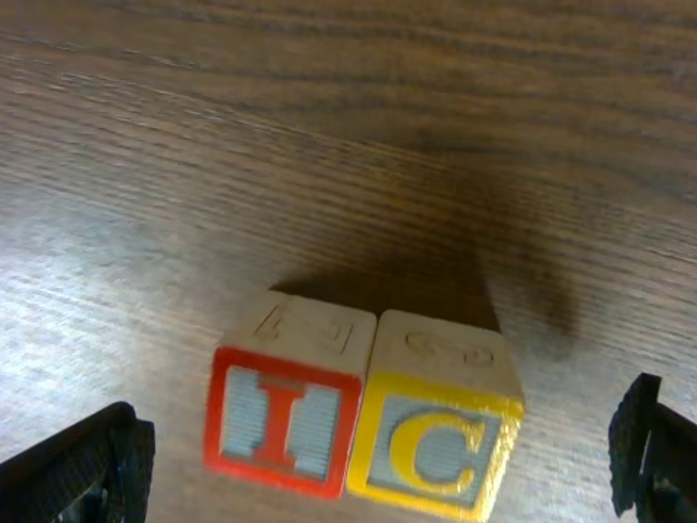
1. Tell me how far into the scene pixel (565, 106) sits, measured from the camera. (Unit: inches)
3.8 in
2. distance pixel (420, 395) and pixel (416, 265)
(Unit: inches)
1.3 in
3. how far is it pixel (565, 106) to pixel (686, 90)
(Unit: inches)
0.9 in
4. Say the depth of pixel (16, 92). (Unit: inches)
4.4 in
